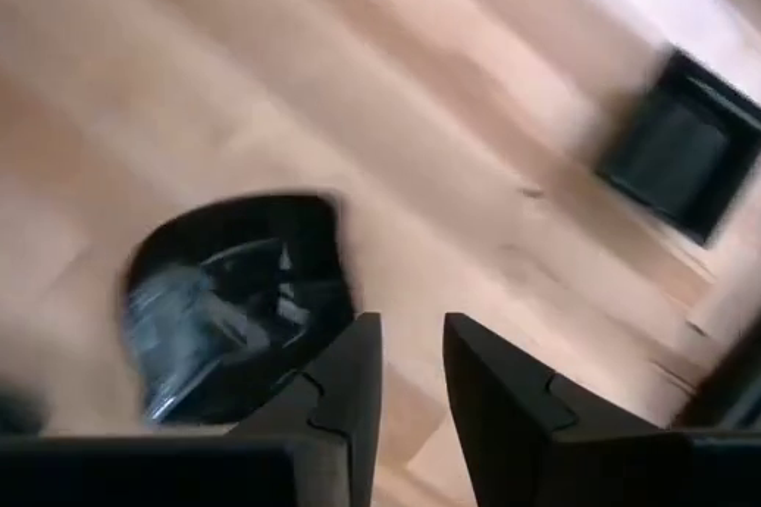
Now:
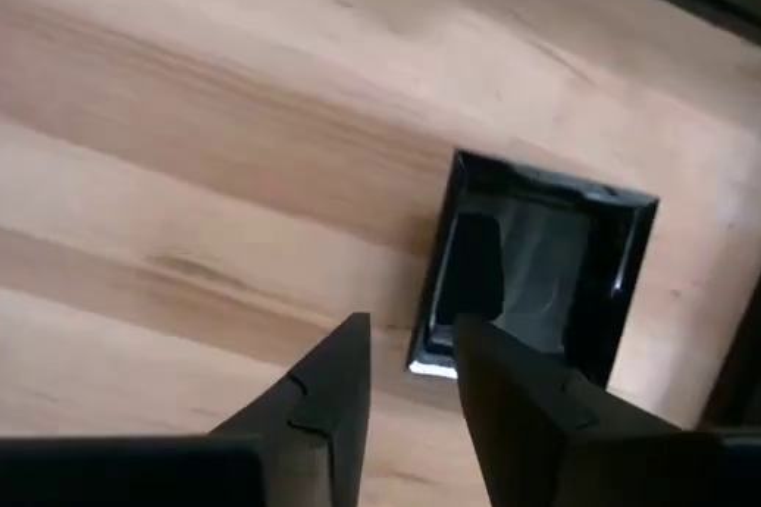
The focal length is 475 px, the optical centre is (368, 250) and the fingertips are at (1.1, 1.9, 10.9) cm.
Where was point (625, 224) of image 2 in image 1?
[759, 144]
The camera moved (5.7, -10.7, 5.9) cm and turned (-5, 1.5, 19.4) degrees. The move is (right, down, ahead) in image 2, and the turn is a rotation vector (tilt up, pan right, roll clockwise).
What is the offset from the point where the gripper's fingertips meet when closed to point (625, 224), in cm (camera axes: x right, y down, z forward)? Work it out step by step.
Same point in image 1: (759, 144)
Lens distortion: small
Corrected for the turn = (759, 144) rotated by (5, -1.5, -19.4) degrees = (687, -22)
Parallax in y = -22 - 224 = -246 px
Pixels from centre = -22 - 250 = -272 px
Depth = (focal length * move down - pixels from centre * move ahead) / parallax = (475 * (-10.7) - (-272) * 5.9) / (-246) = (-5082.5 - (-1604.8)) / (-246) = -3477.7 / (-246) = 14.1 cm
Right of the camera = (x - centre x) * depth / focal length = (625 - 368) * 14.1 / 475 = 7.6 cm
Down from the camera = (y - centre y) * depth / focal length = (224 - 250) * 14.1 / 475 = -0.8 cm
Offset = (right, down, depth) - fingertips = (7.6, -0.8, 14.1) - (1.1, 1.9, 10.9) = (6.5, -2.7, 3.2) cm
Is that point where the fingertips would close? no
